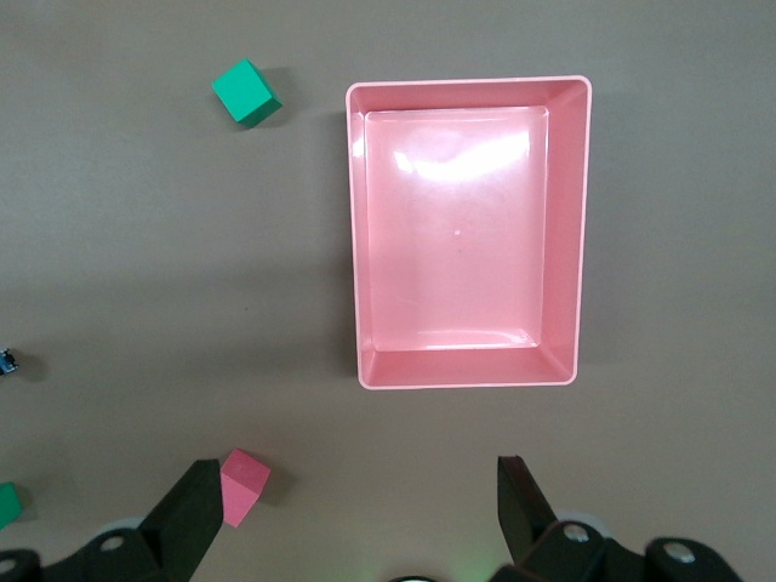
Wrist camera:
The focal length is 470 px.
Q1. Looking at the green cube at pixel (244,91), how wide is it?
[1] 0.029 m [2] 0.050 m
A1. 2

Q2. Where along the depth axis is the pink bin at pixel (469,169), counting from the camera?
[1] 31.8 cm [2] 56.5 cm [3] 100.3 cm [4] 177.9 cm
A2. 2

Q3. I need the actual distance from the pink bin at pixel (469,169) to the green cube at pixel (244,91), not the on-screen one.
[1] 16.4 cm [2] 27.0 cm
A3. 2

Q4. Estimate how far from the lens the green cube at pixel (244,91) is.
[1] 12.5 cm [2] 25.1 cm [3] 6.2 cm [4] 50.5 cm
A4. 4

